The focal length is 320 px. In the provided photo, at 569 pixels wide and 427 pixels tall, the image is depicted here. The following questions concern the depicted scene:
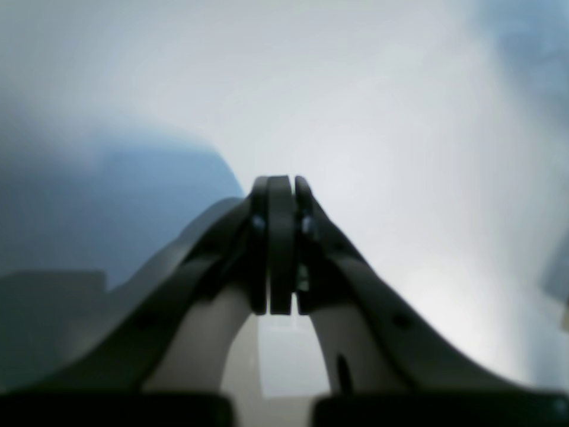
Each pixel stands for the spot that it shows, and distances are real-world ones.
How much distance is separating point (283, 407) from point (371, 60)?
151 millimetres

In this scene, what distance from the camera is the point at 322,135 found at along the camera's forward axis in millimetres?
138

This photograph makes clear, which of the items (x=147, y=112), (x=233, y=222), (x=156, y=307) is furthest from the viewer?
(x=147, y=112)

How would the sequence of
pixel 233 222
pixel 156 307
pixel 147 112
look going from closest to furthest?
1. pixel 156 307
2. pixel 233 222
3. pixel 147 112

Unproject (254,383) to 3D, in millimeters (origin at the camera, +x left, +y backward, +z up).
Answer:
(12, -125, -67)

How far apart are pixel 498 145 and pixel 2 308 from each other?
0.218 meters

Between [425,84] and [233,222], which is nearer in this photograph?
[233,222]

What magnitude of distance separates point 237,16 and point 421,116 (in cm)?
9.0

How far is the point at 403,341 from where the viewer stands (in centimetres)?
6.1

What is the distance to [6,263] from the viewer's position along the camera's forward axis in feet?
0.391

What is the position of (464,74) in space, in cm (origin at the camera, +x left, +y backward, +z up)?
(-8.3, -15.0, 6.4)

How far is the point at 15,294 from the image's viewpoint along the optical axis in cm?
11.9

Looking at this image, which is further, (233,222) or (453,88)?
(453,88)

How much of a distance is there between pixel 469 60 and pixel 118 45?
15.5cm

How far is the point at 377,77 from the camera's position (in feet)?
0.470

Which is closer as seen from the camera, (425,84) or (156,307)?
(156,307)

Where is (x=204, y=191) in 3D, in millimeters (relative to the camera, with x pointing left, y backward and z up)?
(33, -132, 9)

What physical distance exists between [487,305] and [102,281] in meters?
0.163

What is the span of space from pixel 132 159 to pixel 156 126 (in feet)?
0.055

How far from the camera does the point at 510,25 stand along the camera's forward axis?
15.5 cm

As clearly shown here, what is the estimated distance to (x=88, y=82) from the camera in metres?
0.129

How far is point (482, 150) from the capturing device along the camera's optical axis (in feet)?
0.487

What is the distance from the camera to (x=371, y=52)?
14.4 centimetres
